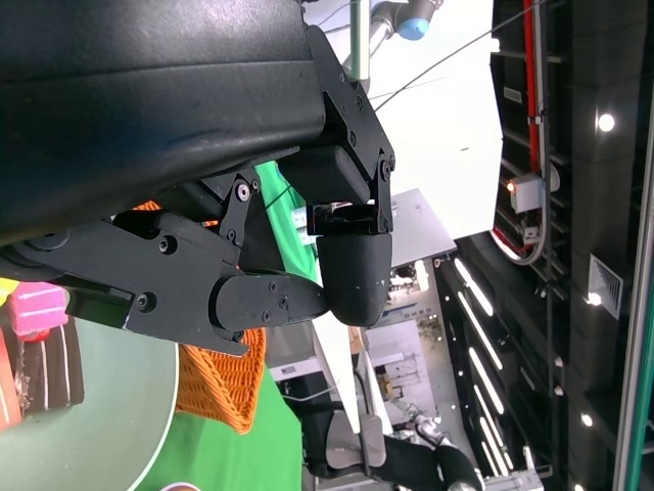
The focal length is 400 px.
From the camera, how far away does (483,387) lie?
19.709 feet

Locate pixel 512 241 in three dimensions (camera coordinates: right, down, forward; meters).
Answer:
(2.531, -0.065, 5.640)

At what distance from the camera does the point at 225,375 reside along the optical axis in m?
0.50

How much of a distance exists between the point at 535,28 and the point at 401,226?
3.23 meters

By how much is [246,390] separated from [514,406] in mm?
6440

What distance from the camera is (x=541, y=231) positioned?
4.78 meters

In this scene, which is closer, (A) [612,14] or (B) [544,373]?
(A) [612,14]

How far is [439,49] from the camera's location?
1.75 meters

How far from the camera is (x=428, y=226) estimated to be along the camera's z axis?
1.56m

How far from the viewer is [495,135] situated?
2.11 meters

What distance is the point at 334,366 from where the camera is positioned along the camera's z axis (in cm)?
135.9

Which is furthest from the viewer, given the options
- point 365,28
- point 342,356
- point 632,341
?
point 632,341

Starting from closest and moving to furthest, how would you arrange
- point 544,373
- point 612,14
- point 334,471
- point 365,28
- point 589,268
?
point 365,28 < point 334,471 < point 612,14 < point 589,268 < point 544,373

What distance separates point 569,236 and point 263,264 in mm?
4570

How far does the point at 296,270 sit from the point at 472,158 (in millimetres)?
1502

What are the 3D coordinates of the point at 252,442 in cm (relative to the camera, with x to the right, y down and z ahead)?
(-13.0, 31.4, 63.6)

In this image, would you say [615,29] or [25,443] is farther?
[615,29]

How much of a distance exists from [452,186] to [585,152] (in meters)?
2.09

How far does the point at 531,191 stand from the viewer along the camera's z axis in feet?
14.90

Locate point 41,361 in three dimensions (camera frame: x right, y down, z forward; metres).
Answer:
(-0.203, 0.080, 0.273)

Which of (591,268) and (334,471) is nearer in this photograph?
(334,471)

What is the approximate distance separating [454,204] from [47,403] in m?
2.34

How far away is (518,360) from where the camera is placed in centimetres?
589.9
